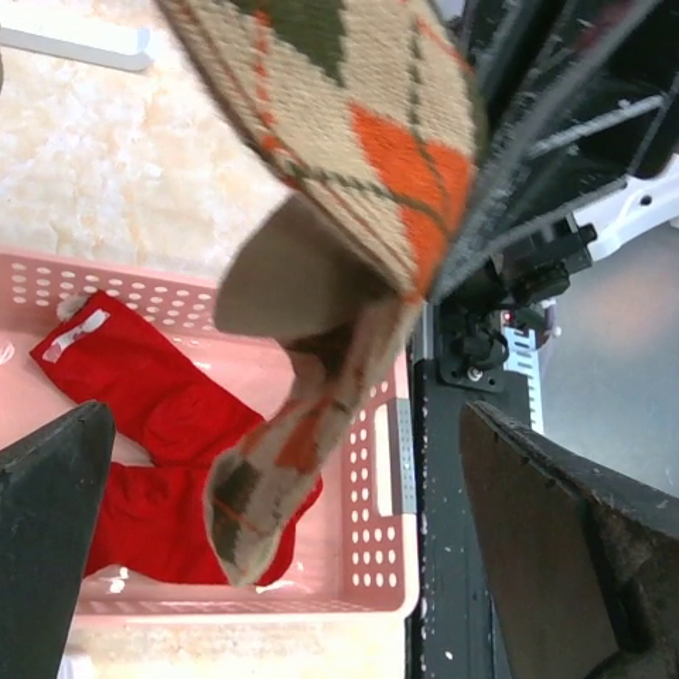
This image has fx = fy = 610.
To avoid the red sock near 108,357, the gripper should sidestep right.
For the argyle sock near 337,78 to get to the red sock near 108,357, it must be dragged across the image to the left.
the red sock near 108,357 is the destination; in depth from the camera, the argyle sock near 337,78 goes farther
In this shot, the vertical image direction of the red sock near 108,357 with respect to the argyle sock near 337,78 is down.
